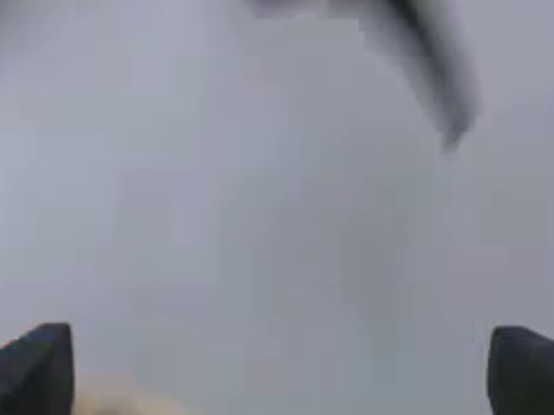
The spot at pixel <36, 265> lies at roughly 0.409 meters from the camera.
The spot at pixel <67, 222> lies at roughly 0.422 meters from the camera.
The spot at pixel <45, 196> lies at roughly 0.433 meters from the camera.
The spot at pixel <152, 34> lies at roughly 0.494 meters from the camera.
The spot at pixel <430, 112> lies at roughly 0.441 meters from the camera.
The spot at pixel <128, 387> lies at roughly 0.367 meters from the camera.
